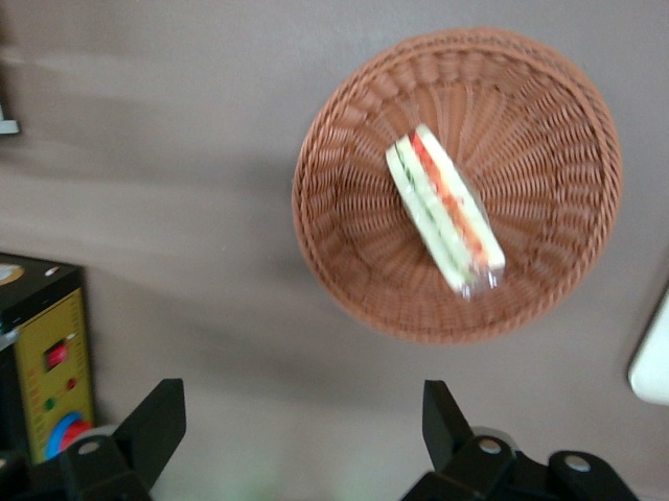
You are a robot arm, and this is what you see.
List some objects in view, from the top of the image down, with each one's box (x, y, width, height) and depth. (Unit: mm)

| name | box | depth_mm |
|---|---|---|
| brown wicker basket | [293, 28, 329, 314] | 387 |
| wrapped sandwich | [386, 124, 119, 175] | 333 |
| black and yellow box | [0, 254, 94, 209] | 446 |

